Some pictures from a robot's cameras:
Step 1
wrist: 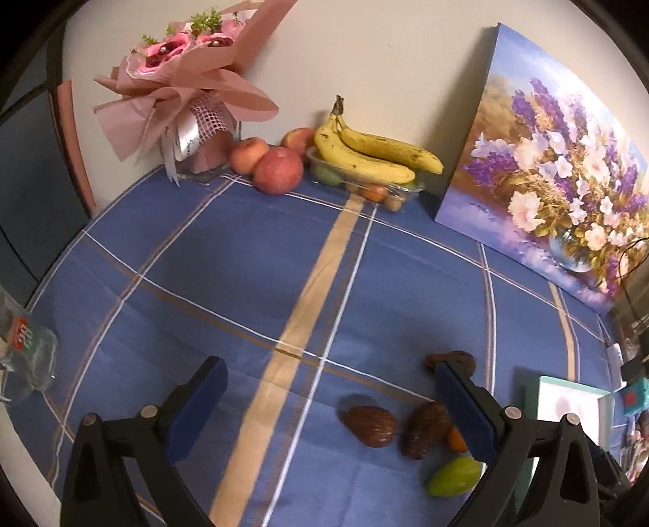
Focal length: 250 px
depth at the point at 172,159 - 277mm
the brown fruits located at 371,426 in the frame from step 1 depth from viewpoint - 175mm
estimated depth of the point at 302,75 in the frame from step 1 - 333mm
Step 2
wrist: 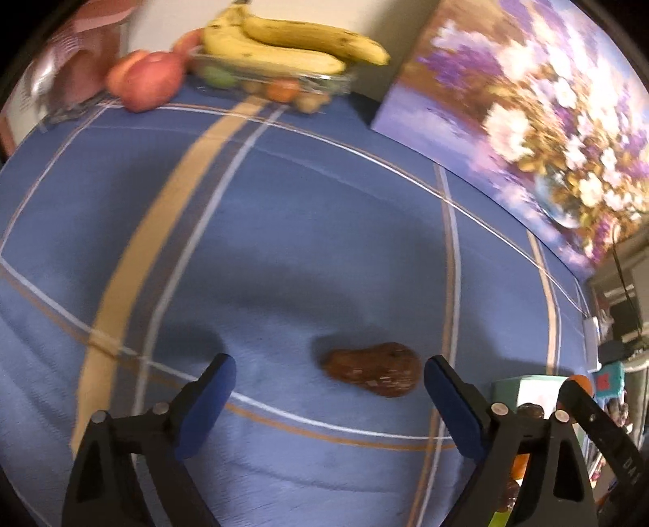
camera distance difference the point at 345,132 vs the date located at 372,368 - 101mm
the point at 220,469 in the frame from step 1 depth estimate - 151mm
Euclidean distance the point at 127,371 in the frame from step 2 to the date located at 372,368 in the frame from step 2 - 141mm
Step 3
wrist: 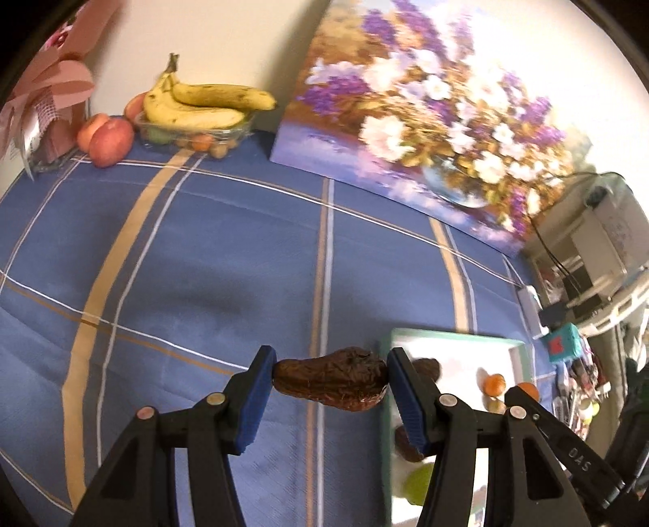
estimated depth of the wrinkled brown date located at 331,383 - 104mm
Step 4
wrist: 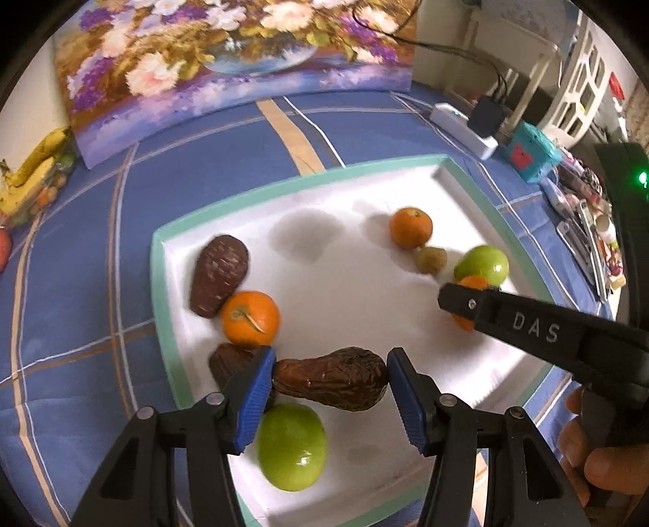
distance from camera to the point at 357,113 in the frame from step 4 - 292mm
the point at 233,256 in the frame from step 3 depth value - 244mm
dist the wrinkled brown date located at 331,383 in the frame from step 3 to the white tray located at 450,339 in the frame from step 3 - 226mm
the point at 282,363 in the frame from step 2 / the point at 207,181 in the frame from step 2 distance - 139mm
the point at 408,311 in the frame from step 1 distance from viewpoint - 272mm
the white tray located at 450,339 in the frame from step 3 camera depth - 273mm
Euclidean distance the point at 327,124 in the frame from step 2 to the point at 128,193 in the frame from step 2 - 204mm
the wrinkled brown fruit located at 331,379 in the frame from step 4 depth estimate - 104mm
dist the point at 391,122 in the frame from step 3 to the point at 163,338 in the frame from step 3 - 388mm
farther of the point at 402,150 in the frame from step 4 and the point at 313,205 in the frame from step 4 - the point at 402,150 in the frame from step 4
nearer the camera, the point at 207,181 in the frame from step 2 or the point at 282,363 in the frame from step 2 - the point at 282,363 in the frame from step 2
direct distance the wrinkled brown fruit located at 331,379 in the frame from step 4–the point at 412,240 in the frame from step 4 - 125mm
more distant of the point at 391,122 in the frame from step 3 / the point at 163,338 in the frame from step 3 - the point at 391,122 in the frame from step 3
